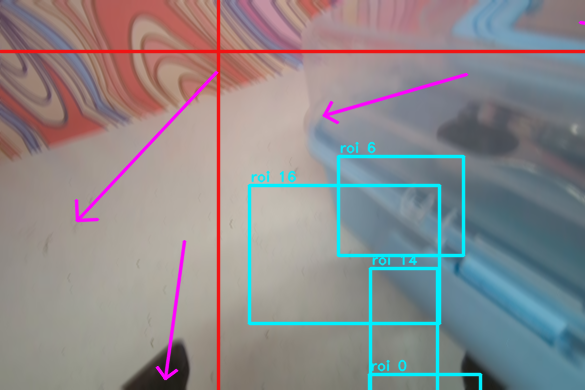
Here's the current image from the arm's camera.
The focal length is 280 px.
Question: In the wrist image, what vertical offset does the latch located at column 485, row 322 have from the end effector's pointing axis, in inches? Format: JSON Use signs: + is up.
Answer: {"up_in": 0.8}

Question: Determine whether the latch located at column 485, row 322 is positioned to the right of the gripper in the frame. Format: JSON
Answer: {"estimate": true}

